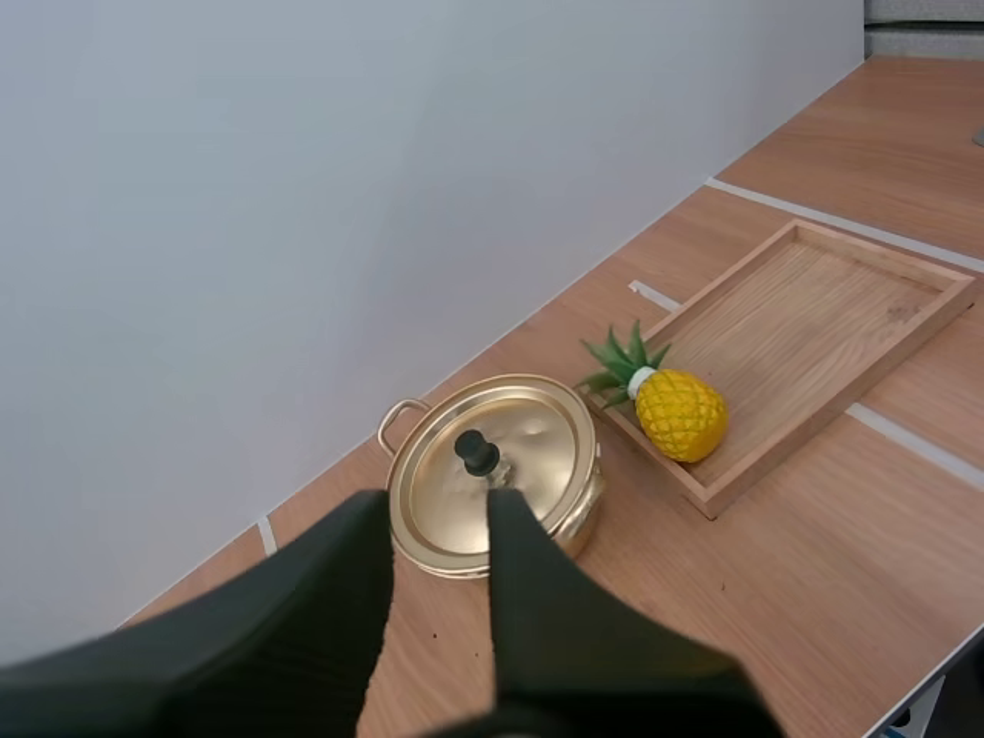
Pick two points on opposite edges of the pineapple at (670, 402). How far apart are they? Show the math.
True span ≈ 11.7 cm
Opposite edges: (599, 346), (718, 441)
Span in pixels = sqrt((718 - 599)^2 + (441 - 346)^2) = 152 px
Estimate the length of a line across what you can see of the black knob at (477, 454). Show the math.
True span ≈ 3.4 cm
Opposite edges: (459, 436), (493, 470)
Span in pixels = sqrt((493 - 459)^2 + (470 - 436)^2) = 48 px
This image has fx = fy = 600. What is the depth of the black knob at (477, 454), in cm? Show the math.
Depth = focal length * true span / span in pixels = 600 * 3.4 / 48 = 42.5 cm
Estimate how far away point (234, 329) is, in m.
0.504
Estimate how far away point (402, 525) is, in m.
0.432
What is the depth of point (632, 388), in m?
0.455
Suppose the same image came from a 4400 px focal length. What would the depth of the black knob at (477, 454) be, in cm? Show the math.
Depth = focal length * true span / span in pixels = 4400 * 3.4 / 48 = 311.7 cm
